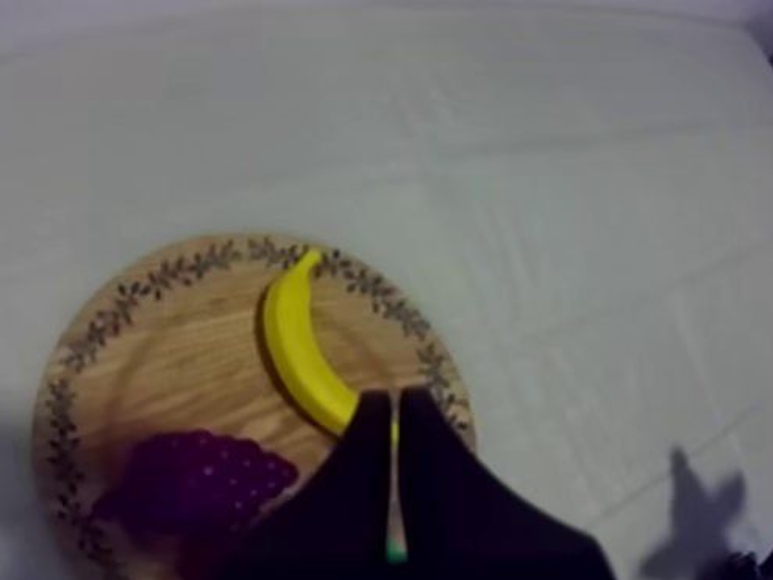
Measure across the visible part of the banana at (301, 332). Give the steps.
True size ≈ 12.1 cm
Edge pixels: (285, 272), (328, 433)
Apparent size = √((328 - 285)² + (433 - 272)²) = 167 px
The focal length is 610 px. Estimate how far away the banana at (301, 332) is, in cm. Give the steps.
Distance = focal length · true size / apparent size = 610 · 12.1 / 167 = 44.2 cm
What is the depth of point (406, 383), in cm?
47.2
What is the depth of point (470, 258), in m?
0.53
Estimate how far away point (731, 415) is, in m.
0.58
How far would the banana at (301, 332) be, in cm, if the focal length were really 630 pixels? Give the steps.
Distance = focal length · true size / apparent size = 630 · 12.1 / 167 = 45.6 cm
